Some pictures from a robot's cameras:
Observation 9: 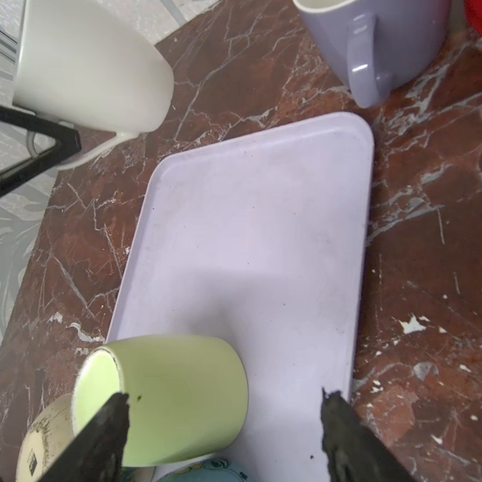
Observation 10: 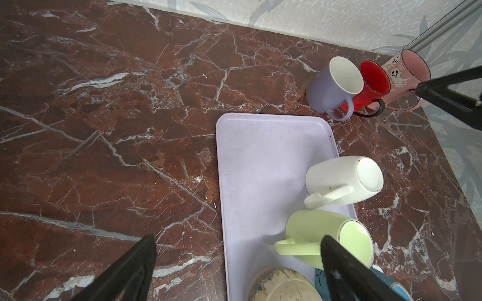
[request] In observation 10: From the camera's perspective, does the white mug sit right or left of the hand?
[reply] right
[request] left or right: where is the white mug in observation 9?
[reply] left
